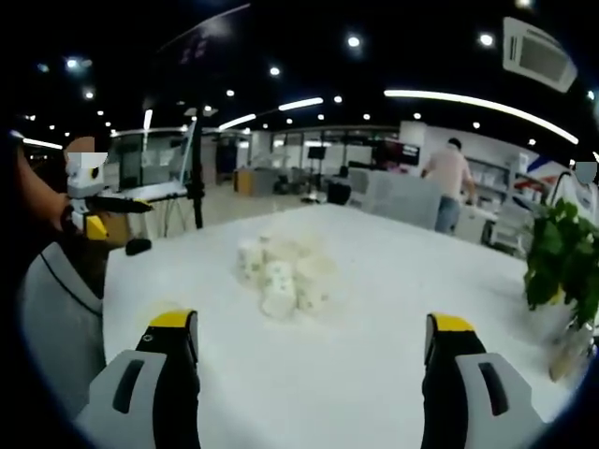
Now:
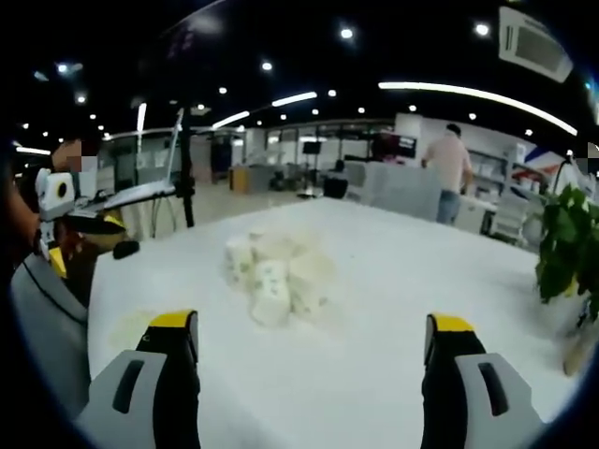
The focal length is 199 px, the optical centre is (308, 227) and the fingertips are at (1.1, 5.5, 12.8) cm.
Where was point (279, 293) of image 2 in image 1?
[287, 289]
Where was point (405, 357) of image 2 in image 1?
[404, 358]
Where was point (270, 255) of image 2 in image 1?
[278, 256]
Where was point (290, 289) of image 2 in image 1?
[296, 287]
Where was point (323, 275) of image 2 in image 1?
[327, 275]
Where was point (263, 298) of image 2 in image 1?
[273, 294]
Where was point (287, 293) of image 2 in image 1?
[294, 290]
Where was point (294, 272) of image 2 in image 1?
[300, 272]
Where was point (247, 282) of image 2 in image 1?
[258, 279]
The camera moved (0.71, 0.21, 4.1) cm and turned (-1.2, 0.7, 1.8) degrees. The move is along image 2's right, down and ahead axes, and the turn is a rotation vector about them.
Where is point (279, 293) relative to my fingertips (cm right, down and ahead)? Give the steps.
Match in image 1: (287, 289)
Lens distortion: small
With the camera's turn undone = (287, 289) rotated by (1.2, -0.7, -1.8) degrees = (287, 285)
Shift in x = 287 - 279 = 8 px, too small to triangulate
Depth ≈ 26.1 cm
Right of the camera ≈ -4.0 cm
Down from the camera ≈ 9.1 cm
Offset = (right, down, depth) - fingertips = (-4.0, 9.1, 26.1) - (1.1, 5.5, 12.8) = (-5.1, 3.6, 13.3) cm
Between the fingers? no
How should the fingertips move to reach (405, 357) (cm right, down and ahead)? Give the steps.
Match in image 1: (404, 358)
Lens distortion: too large to triangulate
Depth ≈ 20.1 cm
Right of the camera ≈ 13.1 cm
Down from the camera ≈ 17.7 cm
Offset = (right, down, depth) - fingertips = (13.1, 17.7, 20.1) - (1.1, 5.5, 12.8) = (12.0, 12.2, 7.3) cm
Between the fingers? no
